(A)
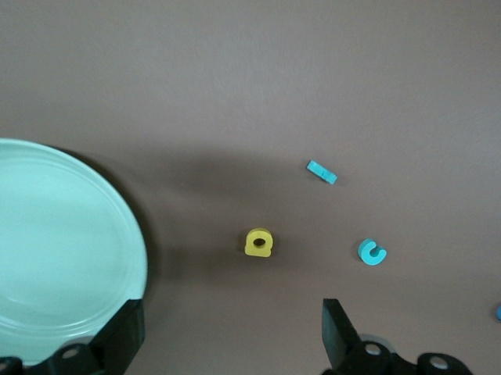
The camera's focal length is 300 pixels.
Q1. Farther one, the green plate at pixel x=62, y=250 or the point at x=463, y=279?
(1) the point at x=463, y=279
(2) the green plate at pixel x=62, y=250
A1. 1

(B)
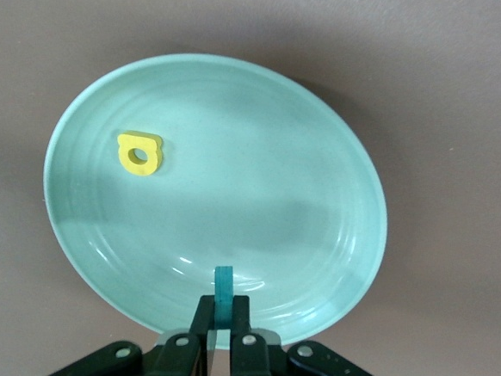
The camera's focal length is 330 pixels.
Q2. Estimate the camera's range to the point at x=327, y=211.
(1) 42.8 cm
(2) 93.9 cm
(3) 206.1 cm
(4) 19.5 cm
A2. 4

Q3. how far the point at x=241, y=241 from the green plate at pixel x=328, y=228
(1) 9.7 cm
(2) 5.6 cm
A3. 2

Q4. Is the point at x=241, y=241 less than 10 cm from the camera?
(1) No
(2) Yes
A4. 1

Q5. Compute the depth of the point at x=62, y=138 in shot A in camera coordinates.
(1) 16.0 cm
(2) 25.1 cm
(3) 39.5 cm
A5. 2

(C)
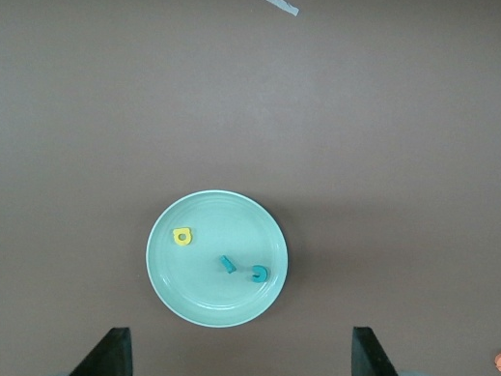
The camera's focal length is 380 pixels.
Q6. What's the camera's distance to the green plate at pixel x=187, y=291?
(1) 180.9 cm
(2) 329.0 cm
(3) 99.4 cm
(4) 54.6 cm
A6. 4

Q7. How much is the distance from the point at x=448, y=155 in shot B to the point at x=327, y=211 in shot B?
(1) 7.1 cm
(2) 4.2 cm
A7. 1

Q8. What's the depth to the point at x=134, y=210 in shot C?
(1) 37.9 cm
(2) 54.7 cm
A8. 2

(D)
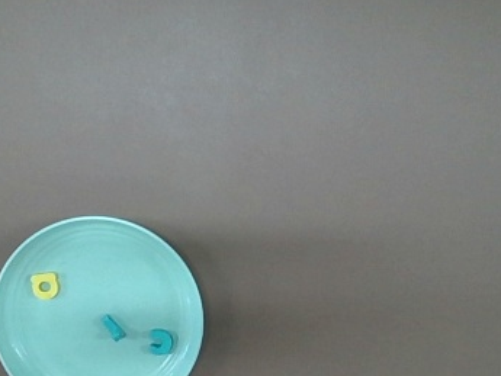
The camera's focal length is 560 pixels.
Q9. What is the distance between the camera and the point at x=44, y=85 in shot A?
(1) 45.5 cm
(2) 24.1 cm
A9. 2

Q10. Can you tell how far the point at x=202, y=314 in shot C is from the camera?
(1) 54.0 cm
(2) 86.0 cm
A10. 1

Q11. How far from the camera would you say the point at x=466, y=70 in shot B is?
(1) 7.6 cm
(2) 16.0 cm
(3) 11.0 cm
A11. 2

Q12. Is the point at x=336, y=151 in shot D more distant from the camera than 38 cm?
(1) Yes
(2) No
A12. 1

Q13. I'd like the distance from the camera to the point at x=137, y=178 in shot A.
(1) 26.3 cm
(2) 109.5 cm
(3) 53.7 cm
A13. 1

